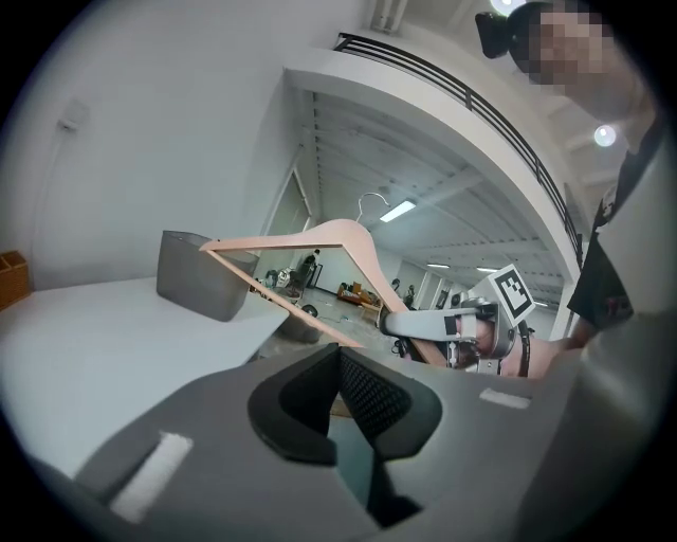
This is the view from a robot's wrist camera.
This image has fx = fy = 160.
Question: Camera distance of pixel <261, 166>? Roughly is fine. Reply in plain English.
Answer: The distance between the camera and pixel <261, 166> comes out to 4ft.

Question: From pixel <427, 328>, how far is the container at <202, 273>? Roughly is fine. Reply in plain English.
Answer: Taking depth into account, pixel <427, 328> and the container at <202, 273> are 2ft apart.

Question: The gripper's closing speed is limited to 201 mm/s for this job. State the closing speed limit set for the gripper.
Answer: 201 mm/s

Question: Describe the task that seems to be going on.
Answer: Someone seems to be handling a clothes hanger with a gripper beside a white table.

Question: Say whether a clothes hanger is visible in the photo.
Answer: Yes, it is.

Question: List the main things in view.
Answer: Hanger, grey bin, white table, brown box, grippers, black-and-white marker, person, railing, ceiling lights

